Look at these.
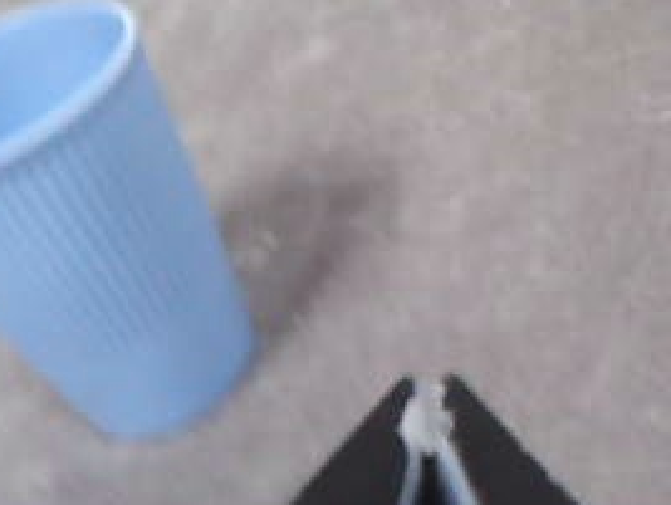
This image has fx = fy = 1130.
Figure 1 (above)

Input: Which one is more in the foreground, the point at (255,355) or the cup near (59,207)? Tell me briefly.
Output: The cup near (59,207), I think.
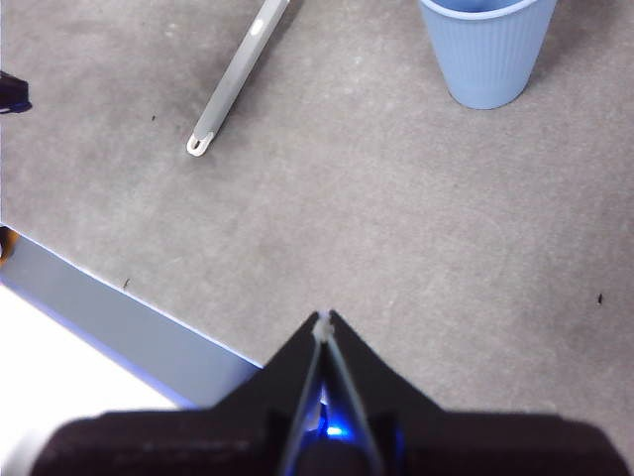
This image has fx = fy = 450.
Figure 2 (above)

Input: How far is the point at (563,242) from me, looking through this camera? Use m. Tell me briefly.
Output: About 0.280 m from the camera.
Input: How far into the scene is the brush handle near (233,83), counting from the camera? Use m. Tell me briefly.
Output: Approximately 0.388 m.
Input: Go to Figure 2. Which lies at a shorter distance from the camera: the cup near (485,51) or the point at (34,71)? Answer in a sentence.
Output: The cup near (485,51) is closest.
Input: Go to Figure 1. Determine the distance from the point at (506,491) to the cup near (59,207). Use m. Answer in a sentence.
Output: That's roughly 0.199 m.
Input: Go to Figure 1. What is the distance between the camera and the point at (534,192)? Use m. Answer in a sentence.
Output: It's 0.357 m away.
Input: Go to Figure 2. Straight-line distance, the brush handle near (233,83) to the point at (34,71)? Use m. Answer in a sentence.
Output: That's roughly 0.287 m.
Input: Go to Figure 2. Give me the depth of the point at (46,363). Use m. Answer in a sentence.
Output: I'd say 0.390 m.
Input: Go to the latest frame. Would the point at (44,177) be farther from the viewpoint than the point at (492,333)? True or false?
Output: true
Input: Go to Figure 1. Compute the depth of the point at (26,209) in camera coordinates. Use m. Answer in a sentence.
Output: The depth is 0.277 m.
